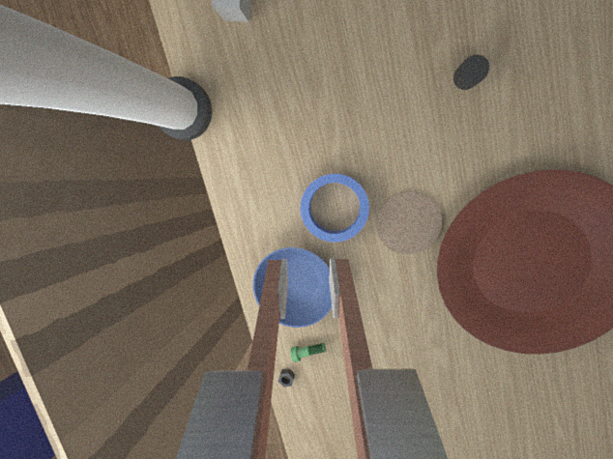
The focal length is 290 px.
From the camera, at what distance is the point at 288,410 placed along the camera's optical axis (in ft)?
1.742

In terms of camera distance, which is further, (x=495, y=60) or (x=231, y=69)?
(x=231, y=69)

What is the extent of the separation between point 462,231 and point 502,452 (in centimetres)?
39.2

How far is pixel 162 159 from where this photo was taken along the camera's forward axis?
0.886 meters

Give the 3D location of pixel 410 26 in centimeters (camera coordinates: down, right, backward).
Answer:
(-27.2, 14.0, -38.8)

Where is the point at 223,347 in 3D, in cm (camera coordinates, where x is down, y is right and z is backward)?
(40.3, -28.2, -98.3)

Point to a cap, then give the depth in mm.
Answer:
[471, 71], 363 mm

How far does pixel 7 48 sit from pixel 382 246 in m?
0.428

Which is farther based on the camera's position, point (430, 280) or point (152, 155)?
point (152, 155)

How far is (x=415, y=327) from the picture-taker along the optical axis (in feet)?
1.523

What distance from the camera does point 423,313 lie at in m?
0.458

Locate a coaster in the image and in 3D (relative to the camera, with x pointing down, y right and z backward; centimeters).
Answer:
[408,222], at (-1.0, 15.3, -43.2)

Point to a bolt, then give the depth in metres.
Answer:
[306,351], 0.481 metres

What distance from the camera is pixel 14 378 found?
1.109 metres

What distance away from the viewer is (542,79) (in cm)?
37.6

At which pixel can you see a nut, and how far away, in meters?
(286, 381), 0.513 meters

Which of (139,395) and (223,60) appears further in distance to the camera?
(139,395)

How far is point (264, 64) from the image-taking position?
425 mm

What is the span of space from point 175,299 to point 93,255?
26.3 centimetres

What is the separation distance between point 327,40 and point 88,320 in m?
0.647

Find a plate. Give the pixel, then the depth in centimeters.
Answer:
(534, 262), 41.5 centimeters

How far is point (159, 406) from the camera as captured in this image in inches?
26.37

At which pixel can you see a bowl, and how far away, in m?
[302, 286], 0.477 m
